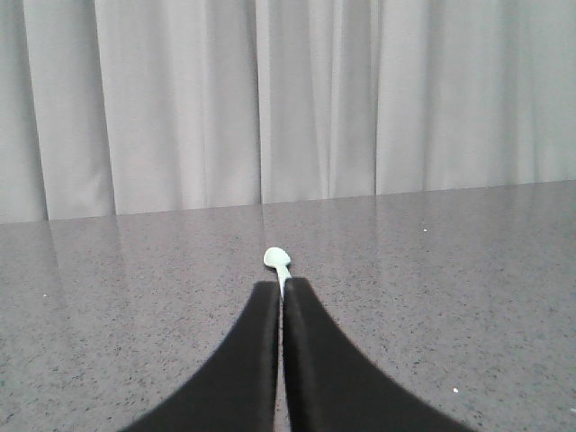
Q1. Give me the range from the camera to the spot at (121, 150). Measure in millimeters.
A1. 812

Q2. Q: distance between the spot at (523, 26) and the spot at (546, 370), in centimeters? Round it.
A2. 77

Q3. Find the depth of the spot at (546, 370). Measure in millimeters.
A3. 331

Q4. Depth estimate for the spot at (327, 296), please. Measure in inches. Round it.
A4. 18

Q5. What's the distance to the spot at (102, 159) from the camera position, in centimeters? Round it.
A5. 82

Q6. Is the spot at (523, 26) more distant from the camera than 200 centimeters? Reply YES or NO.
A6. NO.

